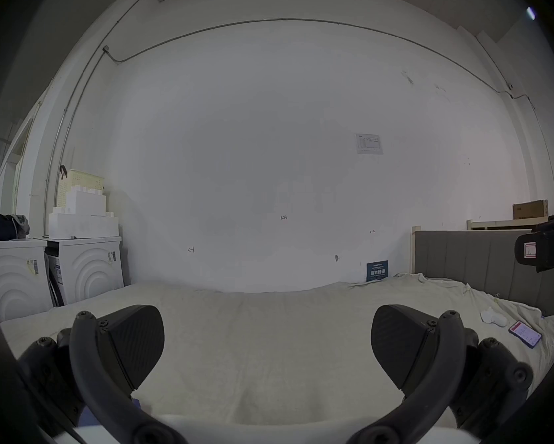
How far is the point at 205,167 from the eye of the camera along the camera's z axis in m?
1.216

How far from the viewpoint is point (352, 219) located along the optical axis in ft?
3.947

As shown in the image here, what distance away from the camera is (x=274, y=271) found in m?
1.189

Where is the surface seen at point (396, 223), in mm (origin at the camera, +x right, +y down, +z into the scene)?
(873, 19, 1195)

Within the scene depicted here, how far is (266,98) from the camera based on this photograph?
4.018ft

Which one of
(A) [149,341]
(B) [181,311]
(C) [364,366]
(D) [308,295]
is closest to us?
(A) [149,341]

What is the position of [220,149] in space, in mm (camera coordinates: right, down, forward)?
(-398, -513, 1218)

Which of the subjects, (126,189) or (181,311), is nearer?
(181,311)

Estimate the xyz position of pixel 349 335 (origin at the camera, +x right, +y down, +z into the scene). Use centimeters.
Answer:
(25.8, 39.8, 55.3)

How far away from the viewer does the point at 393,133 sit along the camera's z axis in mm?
1211

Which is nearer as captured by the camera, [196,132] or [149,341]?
[149,341]

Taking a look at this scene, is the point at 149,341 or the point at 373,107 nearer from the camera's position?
the point at 149,341

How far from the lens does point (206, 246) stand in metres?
1.201

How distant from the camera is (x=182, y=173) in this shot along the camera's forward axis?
1216 mm

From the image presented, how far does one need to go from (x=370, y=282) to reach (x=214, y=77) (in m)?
1.988

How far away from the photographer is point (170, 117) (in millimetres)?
1226

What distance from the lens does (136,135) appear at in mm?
1226

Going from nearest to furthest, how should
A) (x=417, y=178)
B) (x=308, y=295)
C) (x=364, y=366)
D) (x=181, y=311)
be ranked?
(x=364, y=366) → (x=181, y=311) → (x=308, y=295) → (x=417, y=178)

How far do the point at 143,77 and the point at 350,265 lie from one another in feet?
8.648

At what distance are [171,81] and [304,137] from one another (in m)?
1.381

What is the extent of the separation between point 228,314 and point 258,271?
1.425 ft

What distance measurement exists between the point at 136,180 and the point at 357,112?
1863 mm

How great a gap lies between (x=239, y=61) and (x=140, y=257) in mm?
1872
